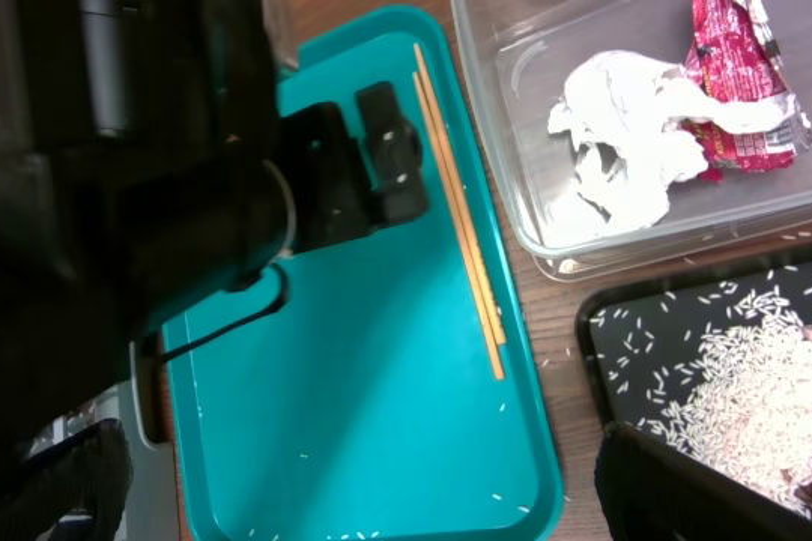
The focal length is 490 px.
Determine the axial distance between the fingertips and the red wrapper at (734, 66).

around 23.2 cm

How far forward of the tool tip is the teal tray at (357, 433), along the tool axis?

around 21.6 cm

how much to move the arm left or right and up or down so it lines up with the red wrapper at (734, 66)

right: 21.4 cm, up: 6.1 cm

